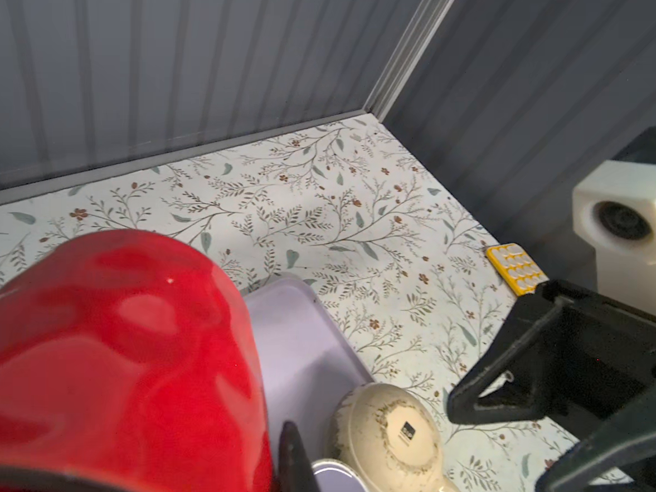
* **real distance point (280, 349) to point (428, 262):** 29.7 cm
* **real distance point (647, 93) to point (92, 33):** 70.4 cm
* **real distance point (11, 155) to point (234, 167):** 29.0 cm
* **point (647, 93) vs point (11, 155) nearer camera:** point (11, 155)
* **shallower of point (92, 33) and point (428, 262):** point (92, 33)
* **depth order point (419, 44) vs point (280, 349) - farther:** point (419, 44)
* **point (234, 167) observed depth:** 56.1 cm
